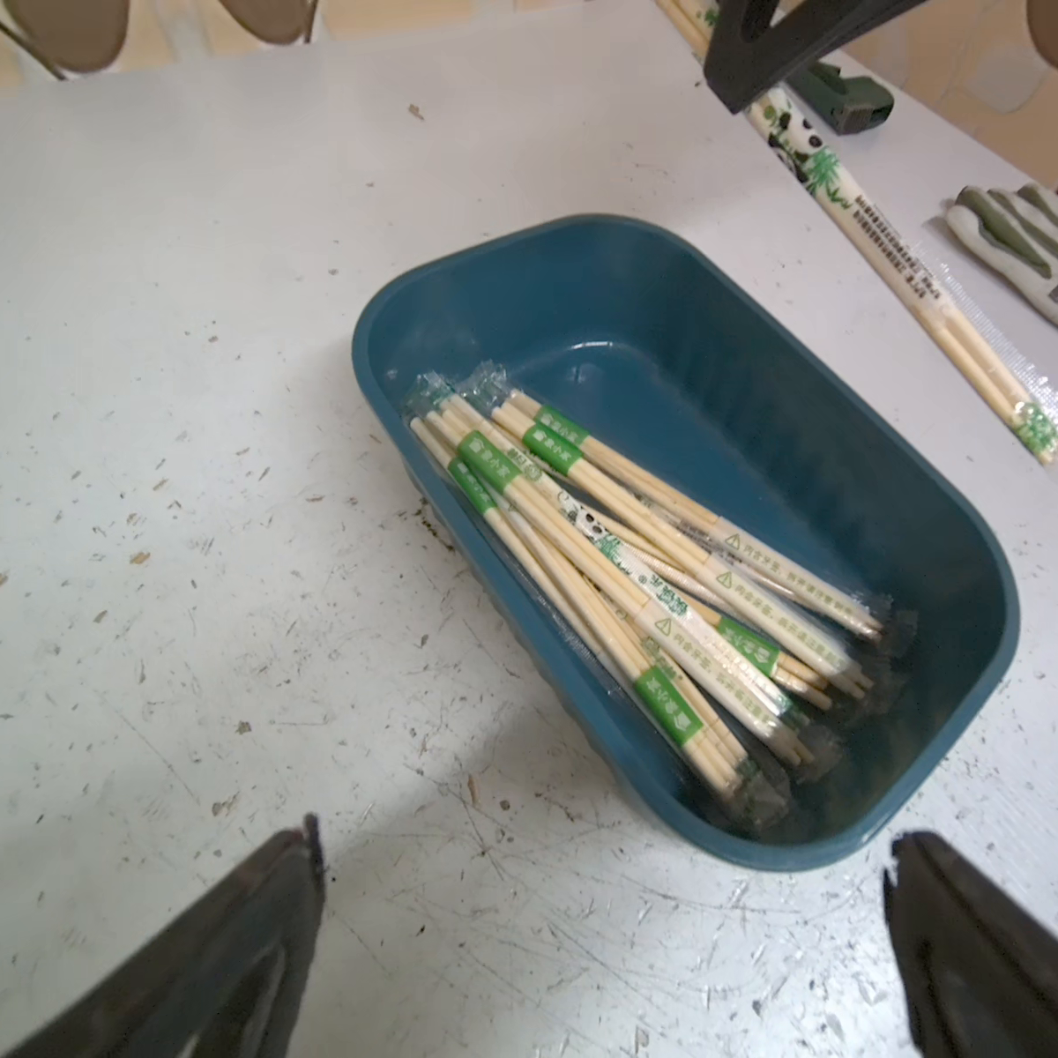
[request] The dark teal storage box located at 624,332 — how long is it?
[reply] Approximately 26.0 centimeters.
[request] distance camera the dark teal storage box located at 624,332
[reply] Approximately 33.4 centimeters.
